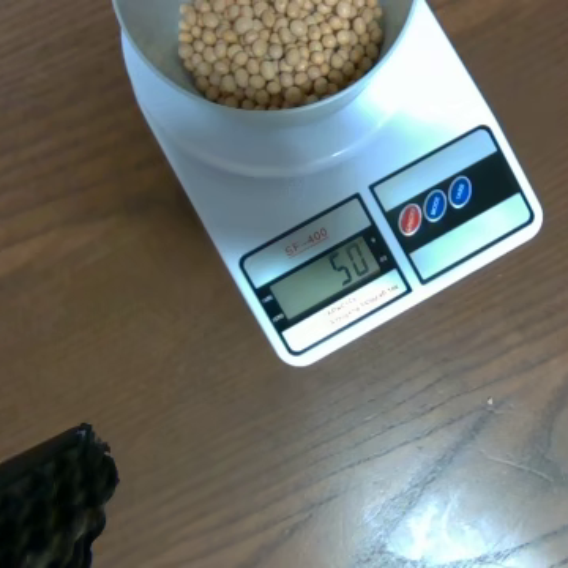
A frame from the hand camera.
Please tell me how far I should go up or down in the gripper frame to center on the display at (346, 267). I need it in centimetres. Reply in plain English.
For the arm to point straight at the display at (346, 267), its up/down shift in the gripper's frame is 3.0 centimetres down.
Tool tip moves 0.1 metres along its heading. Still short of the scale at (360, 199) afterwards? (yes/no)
Yes.
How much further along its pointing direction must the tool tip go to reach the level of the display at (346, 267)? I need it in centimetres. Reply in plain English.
The display at (346, 267) lies ahead of the gripper tips, along the gripper axis, by 15.8 centimetres.
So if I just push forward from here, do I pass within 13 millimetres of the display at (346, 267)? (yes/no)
No.
